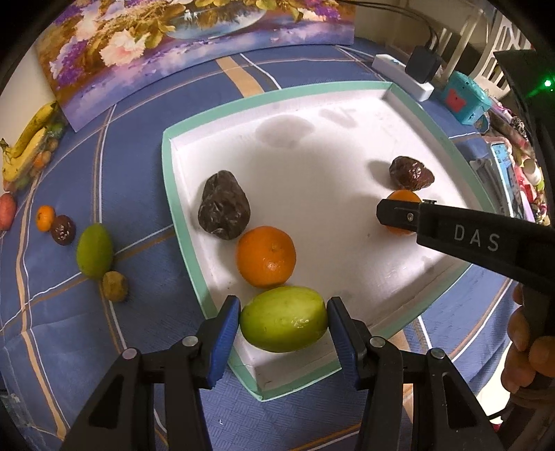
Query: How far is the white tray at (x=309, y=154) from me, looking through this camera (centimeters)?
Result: 18.1 centimeters
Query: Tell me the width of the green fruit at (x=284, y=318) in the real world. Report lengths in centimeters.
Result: 4.8 centimeters
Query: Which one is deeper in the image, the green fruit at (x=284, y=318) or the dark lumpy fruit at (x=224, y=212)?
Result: The dark lumpy fruit
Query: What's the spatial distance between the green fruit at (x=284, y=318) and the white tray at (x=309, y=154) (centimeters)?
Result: 14.5 centimeters
